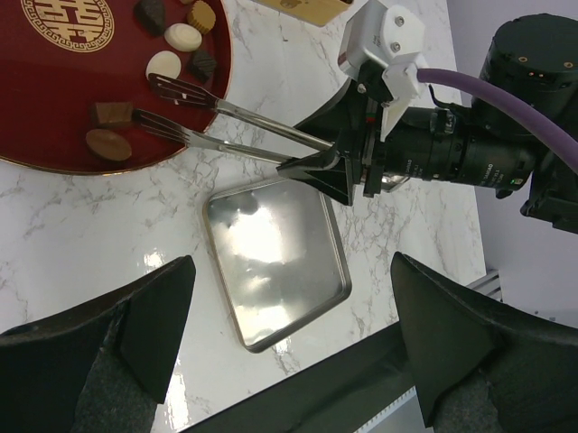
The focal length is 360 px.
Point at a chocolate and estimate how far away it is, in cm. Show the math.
Location: (201, 65)
Edges: (194, 75), (210, 54)
Span in pixels = sqrt((210 - 194)^2 + (75 - 54)^2) = 26 px
Physical span: about 2.9 cm
Depth = focal length * physical span / span in pixels = 360 * 2.9 / 26 = 40.2 cm
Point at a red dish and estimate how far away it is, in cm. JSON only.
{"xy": [73, 54], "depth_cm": 30.9}
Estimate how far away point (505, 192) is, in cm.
27.7
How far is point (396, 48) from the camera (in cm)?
20.2
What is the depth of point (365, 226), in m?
0.55
